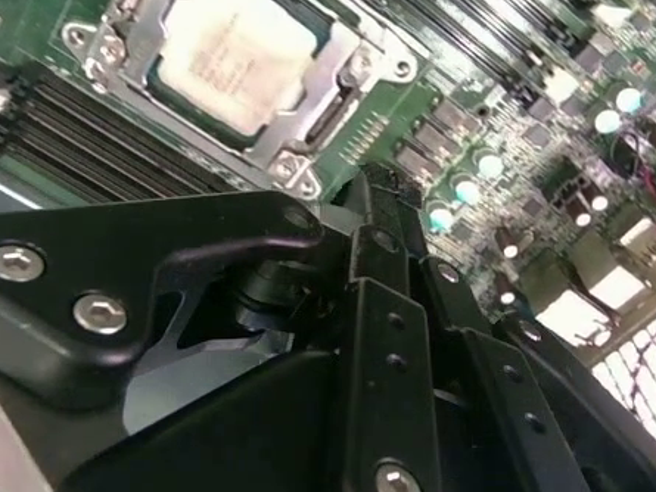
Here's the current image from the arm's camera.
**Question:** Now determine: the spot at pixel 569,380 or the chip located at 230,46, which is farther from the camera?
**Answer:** the chip located at 230,46

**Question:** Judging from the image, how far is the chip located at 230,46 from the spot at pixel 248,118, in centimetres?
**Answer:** 2.5cm

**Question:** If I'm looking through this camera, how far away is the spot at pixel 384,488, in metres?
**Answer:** 0.063m

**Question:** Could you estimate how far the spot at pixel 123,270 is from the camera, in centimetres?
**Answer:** 7.9cm

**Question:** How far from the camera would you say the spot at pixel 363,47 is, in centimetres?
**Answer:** 18.7cm

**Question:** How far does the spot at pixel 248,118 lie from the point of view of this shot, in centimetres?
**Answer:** 19.9cm

